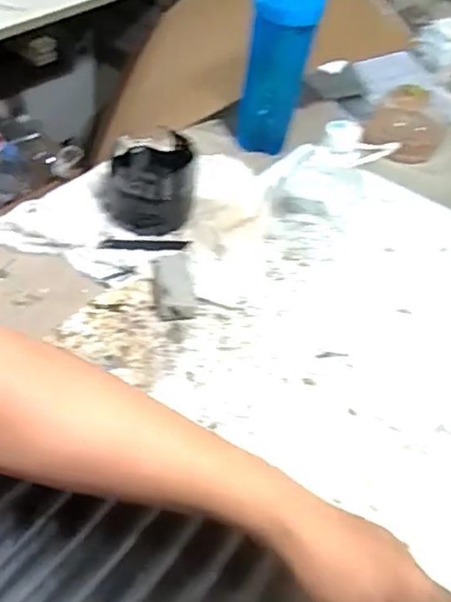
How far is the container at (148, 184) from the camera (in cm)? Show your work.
Opposite edges: (162, 131), (162, 237)
True size ≈ 12.2 cm
Size in the image = 237 − 131 = 106 px
Focal length ≈ 610 px
Distance from the camera = focal length × true size / size in the image = 610 × 12.2 / 106 = 70.2 cm
